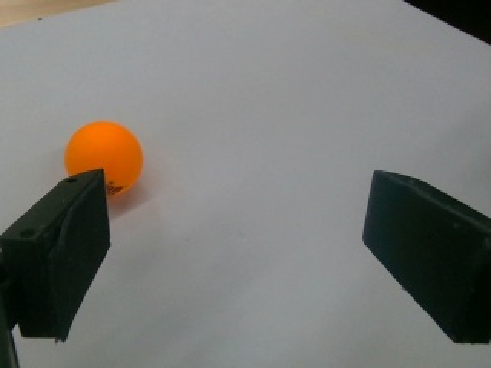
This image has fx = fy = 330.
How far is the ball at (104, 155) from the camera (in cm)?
16.7
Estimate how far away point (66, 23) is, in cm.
28.3
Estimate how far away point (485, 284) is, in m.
0.066
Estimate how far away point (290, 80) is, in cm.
28.1
